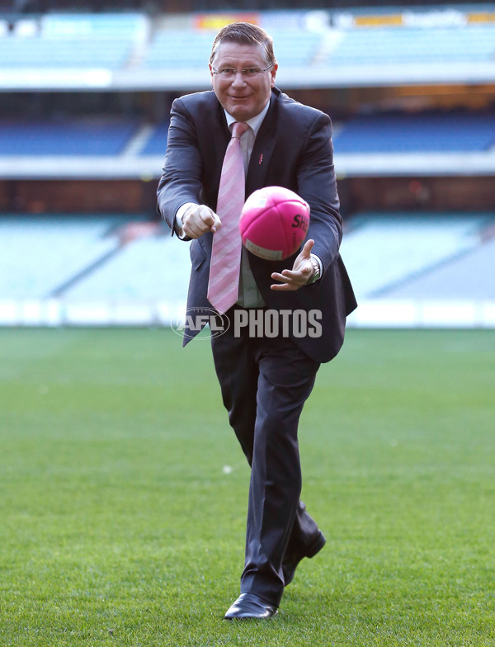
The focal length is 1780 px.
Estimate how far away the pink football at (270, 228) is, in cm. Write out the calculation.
Edges: (276, 186), (276, 261)
Real size ≈ 27.1 cm
Size in pixels = 261 − 186 = 75 px
Depth = focal length × real size / size in pixels = 1780 × 27.1 / 75 = 643.2 cm
